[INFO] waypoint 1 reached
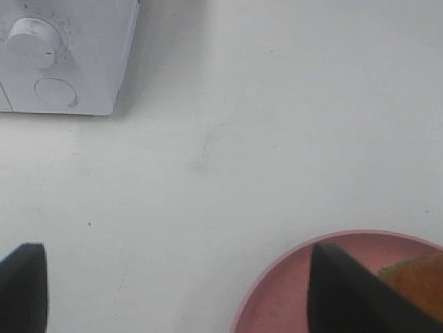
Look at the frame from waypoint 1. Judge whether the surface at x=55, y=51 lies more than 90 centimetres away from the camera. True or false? False.
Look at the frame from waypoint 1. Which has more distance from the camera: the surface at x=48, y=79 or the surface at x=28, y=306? The surface at x=48, y=79.
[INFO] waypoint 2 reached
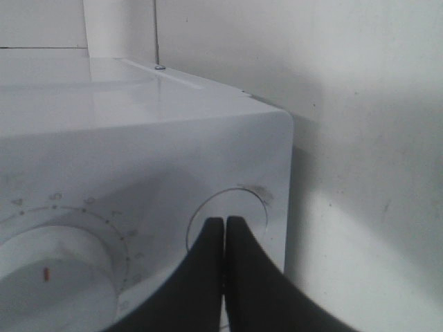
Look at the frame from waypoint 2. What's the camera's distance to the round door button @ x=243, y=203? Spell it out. Thirteen centimetres.
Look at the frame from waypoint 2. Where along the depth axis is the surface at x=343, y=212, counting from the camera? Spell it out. Fourteen centimetres.
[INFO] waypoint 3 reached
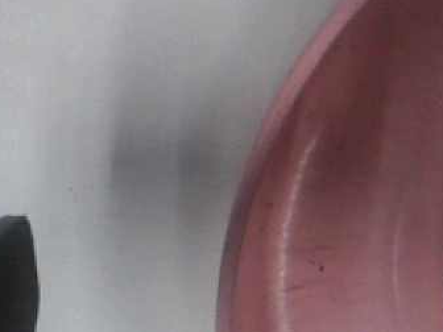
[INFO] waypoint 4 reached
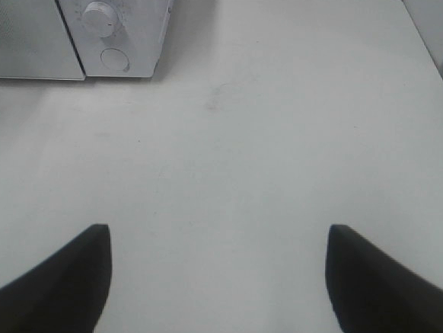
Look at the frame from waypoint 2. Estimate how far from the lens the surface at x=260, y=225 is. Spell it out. Fourteen centimetres.
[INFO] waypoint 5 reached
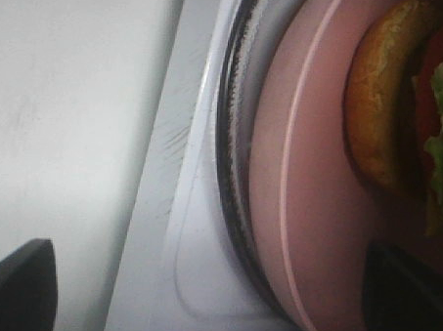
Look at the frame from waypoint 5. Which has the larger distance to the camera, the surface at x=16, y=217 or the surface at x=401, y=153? The surface at x=401, y=153.
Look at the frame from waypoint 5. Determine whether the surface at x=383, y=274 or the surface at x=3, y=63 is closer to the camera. The surface at x=383, y=274.
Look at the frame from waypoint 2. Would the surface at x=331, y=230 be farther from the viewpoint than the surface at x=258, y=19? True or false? False.
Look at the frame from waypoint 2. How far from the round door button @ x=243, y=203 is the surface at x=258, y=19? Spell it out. Ten centimetres.
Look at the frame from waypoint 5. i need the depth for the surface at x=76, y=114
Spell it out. Twenty-one centimetres.
